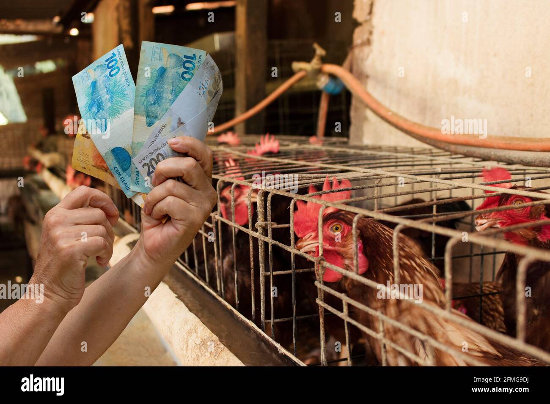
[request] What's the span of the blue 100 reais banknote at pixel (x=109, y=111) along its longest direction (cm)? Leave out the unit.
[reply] 14.5
